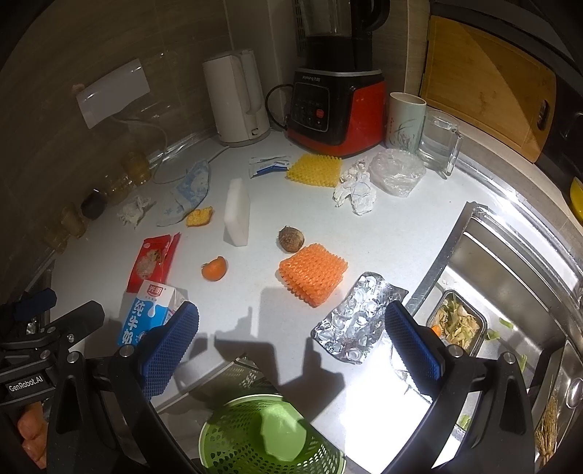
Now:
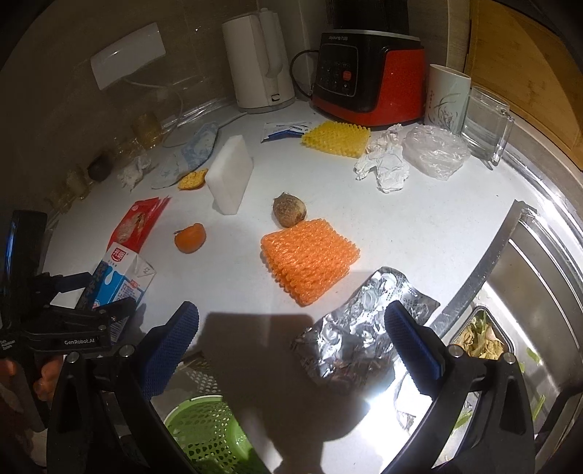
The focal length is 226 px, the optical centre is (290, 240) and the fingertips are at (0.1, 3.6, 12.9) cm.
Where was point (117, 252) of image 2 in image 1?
[153, 288]
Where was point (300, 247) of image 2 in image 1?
[309, 266]
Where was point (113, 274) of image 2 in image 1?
[155, 307]
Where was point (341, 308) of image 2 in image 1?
[342, 304]
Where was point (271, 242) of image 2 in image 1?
[288, 266]
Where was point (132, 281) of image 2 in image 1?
[173, 311]
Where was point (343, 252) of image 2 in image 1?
[337, 266]
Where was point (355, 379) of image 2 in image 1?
[360, 349]
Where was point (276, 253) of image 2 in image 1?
[294, 274]
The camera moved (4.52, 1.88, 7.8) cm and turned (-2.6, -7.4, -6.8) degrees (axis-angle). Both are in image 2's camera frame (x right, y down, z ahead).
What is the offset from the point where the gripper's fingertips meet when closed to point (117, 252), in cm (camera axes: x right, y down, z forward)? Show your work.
Match in image 1: (153, 288)
Lens distortion: too large to triangulate
Depth by eye ≈ 20.5 cm
Right of the camera ≈ -20.1 cm
Down from the camera ≈ 1.4 cm
From the fingertips = (right, down, depth) − fingertips = (-20.1, 1.4, 20.5) − (0.1, 3.6, 12.9) = (-20.2, -2.2, 7.6) cm
Would closing now pinch that exact spot? no
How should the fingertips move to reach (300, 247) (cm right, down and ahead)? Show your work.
Match in image 1: (309, 266)
Lens distortion: small
Corrected for the turn = (309, 266) rotated by (2.6, 7.4, 6.8) degrees = (336, 260)
Parallax in x = 336 − 300 = 36 px
Pixels from centre = 336 − 290 = 46 px
Depth = (focal length × move right − pixels from centre × move ahead) ÷ parallax = (226 × 4.52 − 46 × 7.8) ÷ 36 = (1021.52 − 358.8) ÷ 36 = 662.72 ÷ 36 = 18.4 cm
Right of the camera = (x − centre x) × depth ÷ focal length = (300 − 290) × 18.4 ÷ 226 = 0.8 cm
Down from the camera = (y − centre y) × depth ÷ focal length = (247 − 240) × 18.4 ÷ 226 = 0.6 cm
From the fingertips = (right, down, depth) − fingertips = (0.8, 0.6, 18.4) − (0.1, 3.6, 12.9) = (0.7, -3.0, 5.5) cm
Would closing now pinch that exact spot? no
